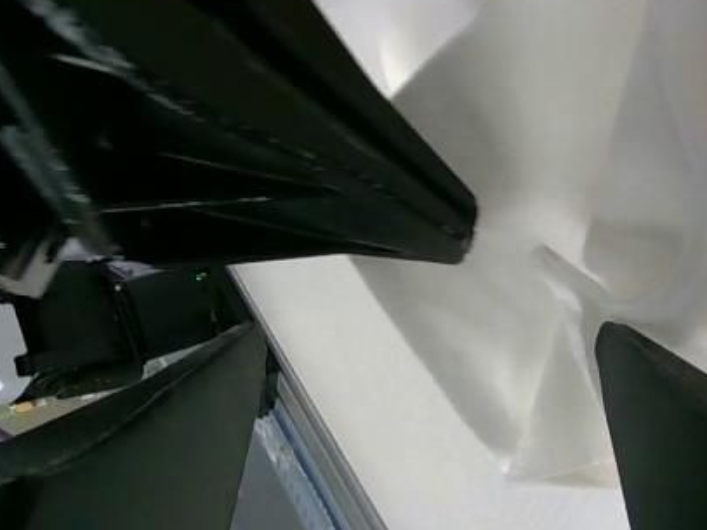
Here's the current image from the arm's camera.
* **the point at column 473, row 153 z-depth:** 209 millimeters
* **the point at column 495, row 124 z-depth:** 202 millimeters
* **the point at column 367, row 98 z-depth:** 140 millimeters
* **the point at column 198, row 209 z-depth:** 149 millimeters
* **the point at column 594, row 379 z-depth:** 199 millimeters
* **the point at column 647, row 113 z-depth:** 158 millimeters
